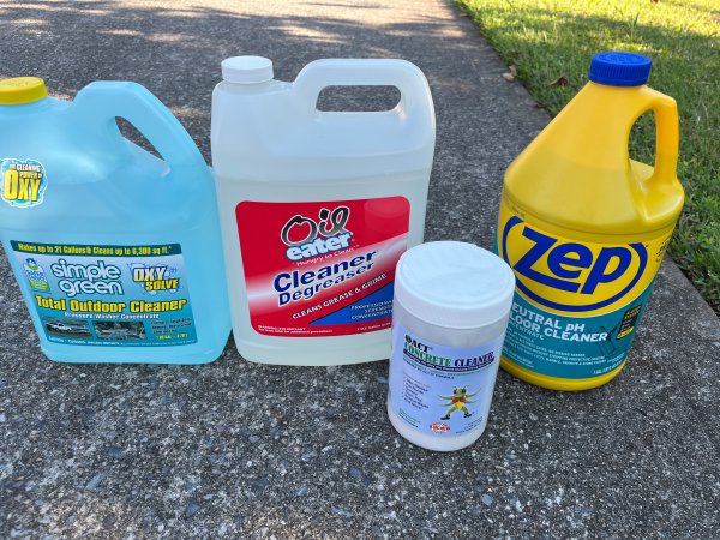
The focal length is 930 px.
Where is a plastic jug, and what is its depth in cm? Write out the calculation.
Position in the image: (588, 228)
Opposite edges: (552, 387), (627, 53)
Size in the image = √((627 − 552)² + (387 − 53)²) = 342 px
True size ≈ 29.7 cm
Distance = focal length × true size ÷ size in the image = 930 × 29.7 ÷ 342 = 80.8 cm
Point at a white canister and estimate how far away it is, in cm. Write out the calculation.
Position in the image: (445, 342)
Opposite edges: (433, 448), (457, 244)
Size in the image = √((457 − 433)² + (448 − 244)²) = 205 px
True size ≈ 17.2 cm
Distance = focal length × true size ÷ size in the image = 930 × 17.2 ÷ 205 = 78.0 cm
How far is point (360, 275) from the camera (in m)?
0.882
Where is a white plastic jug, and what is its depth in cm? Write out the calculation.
Position in the image: (318, 205)
Opposite edges: (309, 364), (328, 61)
Size in the image = √((328 − 309)² + (364 − 61)²) = 304 px
True size ≈ 27.4 cm
Distance = focal length × true size ÷ size in the image = 930 × 27.4 ÷ 304 = 83.8 cm
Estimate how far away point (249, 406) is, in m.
0.882
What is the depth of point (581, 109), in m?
0.790
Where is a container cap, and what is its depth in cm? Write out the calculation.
Position in the image: (454, 285)
Opposite edges: (395, 276), (514, 292)
Size in the image = √((514 − 395)² + (292 − 276)²) = 120 px
True size ≈ 9.9 cm
Distance = focal length × true size ÷ size in the image = 930 × 9.9 ÷ 120 = 76.7 cm
